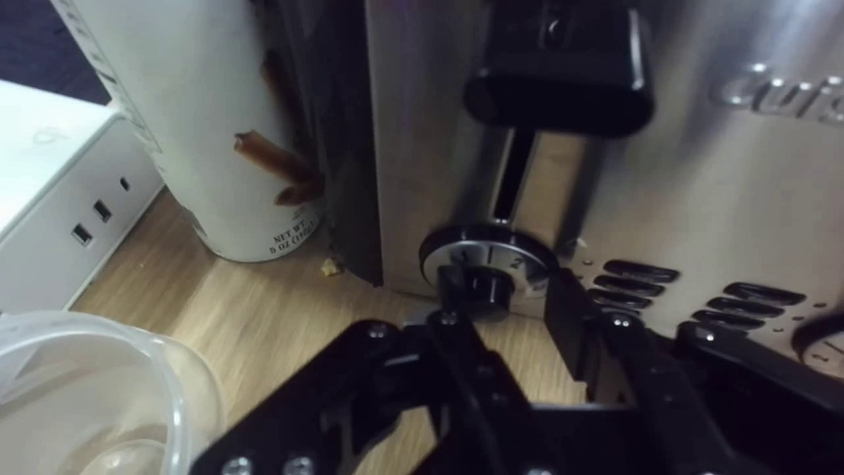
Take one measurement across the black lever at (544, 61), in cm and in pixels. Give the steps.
Actual size ≈ 2.9 cm
Edge pixels: (483, 55), (651, 74)
Apparent size = sqrt((651 - 483)^2 + (74 - 55)^2) = 169 px
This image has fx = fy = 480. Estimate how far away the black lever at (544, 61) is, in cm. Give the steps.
Depth = focal length * actual size / apparent size = 480 * 2.9 / 169 = 8.2 cm
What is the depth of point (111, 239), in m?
0.223
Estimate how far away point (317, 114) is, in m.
0.139
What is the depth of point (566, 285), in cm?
15.3
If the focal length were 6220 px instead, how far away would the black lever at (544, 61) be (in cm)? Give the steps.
Depth = focal length * actual size / apparent size = 6220 * 2.9 / 169 = 106.7 cm
